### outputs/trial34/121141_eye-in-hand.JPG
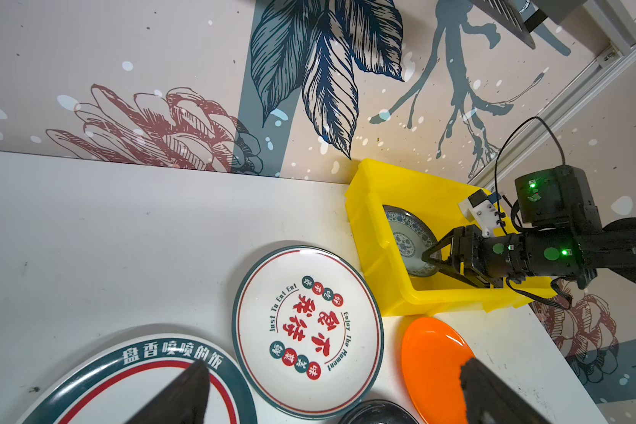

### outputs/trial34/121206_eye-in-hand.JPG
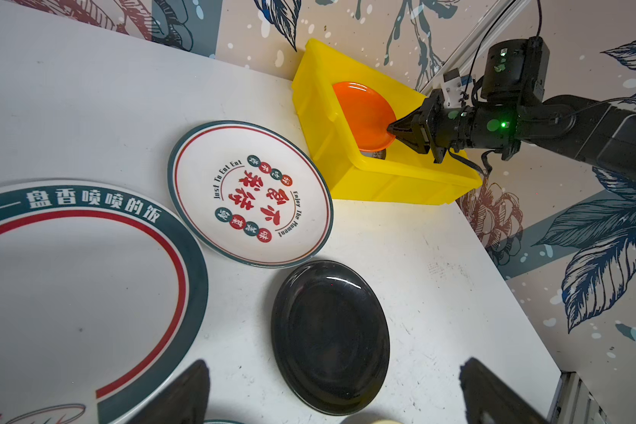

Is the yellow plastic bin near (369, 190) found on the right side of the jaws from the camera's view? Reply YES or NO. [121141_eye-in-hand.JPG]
YES
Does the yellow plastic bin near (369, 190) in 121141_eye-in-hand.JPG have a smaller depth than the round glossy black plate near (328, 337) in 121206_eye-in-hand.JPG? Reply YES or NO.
NO
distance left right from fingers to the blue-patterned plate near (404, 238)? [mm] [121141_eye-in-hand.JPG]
140 to the right
